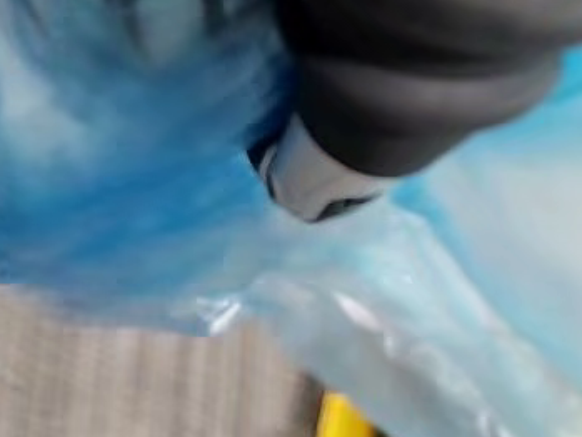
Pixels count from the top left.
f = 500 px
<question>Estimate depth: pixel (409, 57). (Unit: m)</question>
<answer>approx. 0.053 m</answer>
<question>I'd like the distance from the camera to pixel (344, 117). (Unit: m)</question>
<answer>approx. 0.064 m</answer>
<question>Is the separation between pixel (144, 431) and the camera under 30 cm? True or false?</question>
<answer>false</answer>
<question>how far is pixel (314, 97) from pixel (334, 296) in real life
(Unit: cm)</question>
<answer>approx. 8.1 cm</answer>
